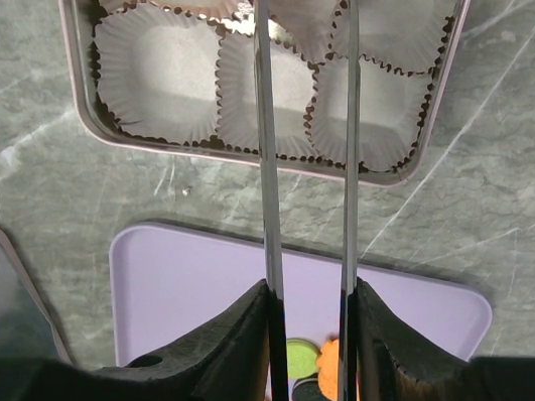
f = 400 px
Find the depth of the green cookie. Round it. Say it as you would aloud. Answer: Fourteen inches
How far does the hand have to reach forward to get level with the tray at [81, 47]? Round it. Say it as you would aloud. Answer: Five inches
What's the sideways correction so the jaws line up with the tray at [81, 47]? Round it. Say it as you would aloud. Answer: Left by five inches
